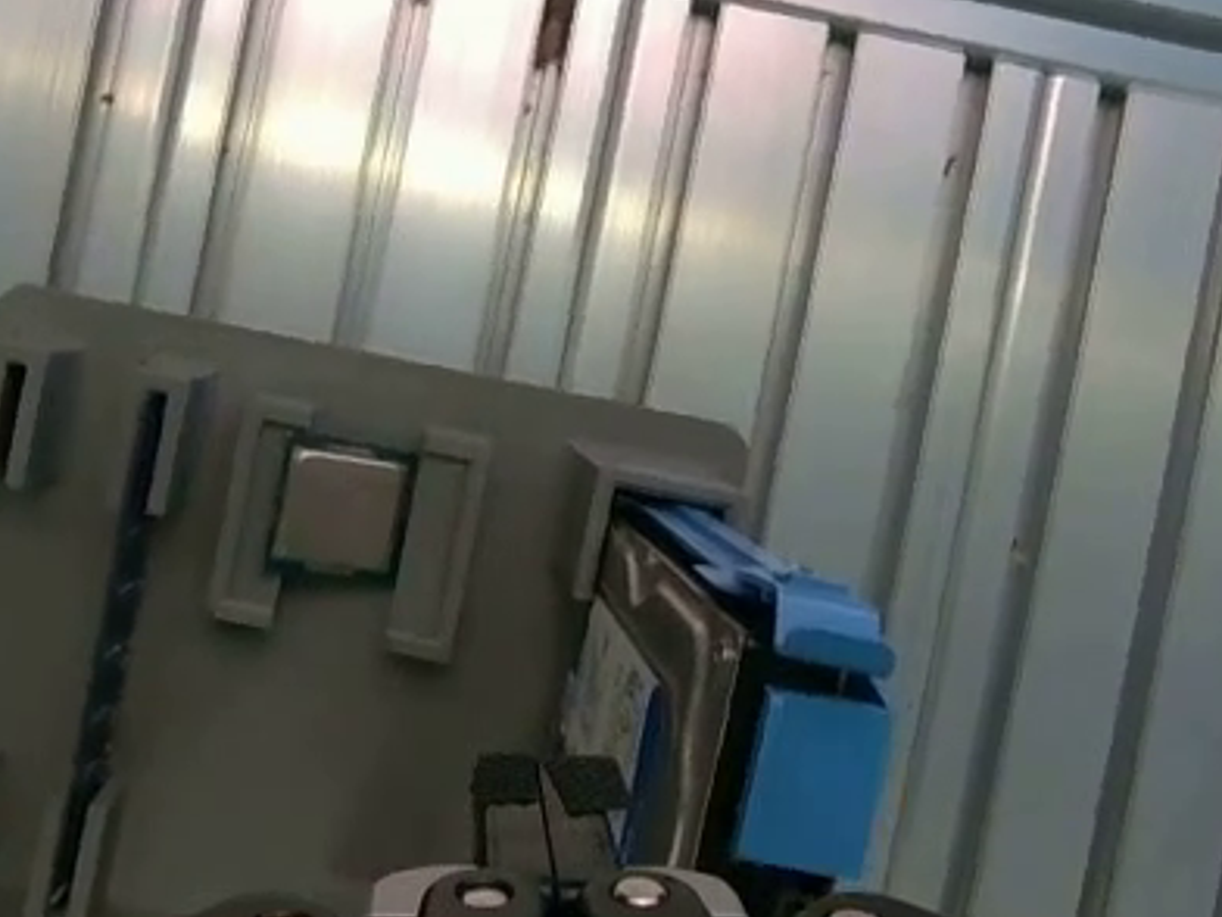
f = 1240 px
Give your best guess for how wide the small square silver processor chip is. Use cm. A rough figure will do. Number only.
3
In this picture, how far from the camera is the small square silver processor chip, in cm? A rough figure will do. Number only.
32
